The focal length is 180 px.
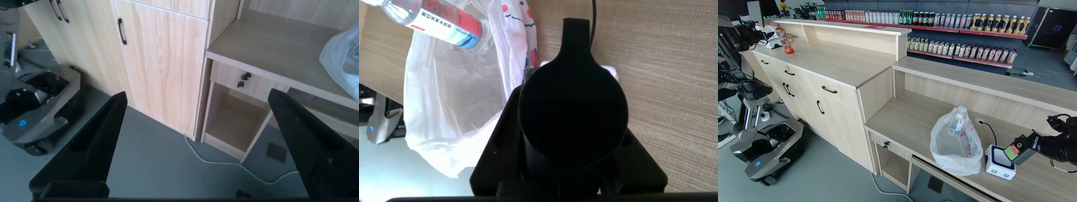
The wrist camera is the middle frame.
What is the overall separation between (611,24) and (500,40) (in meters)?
0.167

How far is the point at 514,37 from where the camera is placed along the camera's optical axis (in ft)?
0.895

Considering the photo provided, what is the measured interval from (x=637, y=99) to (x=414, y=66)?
1.244ft

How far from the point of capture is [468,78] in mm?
379

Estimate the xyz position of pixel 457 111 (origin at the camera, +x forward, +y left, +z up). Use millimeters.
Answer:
(378, 166, -27)

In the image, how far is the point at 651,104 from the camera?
0.245 metres

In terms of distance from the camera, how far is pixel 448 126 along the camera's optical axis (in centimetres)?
36.9

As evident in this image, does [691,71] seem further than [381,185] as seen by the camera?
No

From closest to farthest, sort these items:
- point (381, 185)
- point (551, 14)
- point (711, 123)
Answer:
point (711, 123)
point (551, 14)
point (381, 185)

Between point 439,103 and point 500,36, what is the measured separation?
8.03 inches

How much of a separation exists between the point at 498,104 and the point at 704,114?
316 millimetres

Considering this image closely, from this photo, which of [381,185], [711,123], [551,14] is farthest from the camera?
[381,185]

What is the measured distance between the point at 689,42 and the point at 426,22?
0.341 m

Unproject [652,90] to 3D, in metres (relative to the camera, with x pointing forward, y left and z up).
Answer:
(0.245, -0.158, 0.011)

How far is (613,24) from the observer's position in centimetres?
26.5

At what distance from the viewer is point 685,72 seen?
0.230m

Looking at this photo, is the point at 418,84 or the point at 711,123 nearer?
the point at 711,123

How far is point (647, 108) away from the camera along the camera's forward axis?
247 mm

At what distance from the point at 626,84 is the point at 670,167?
124 mm

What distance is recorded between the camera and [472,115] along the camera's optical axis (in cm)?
37.4

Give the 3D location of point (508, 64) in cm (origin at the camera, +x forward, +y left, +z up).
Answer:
(27.7, 4.3, 5.2)

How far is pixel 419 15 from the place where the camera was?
22.3 cm
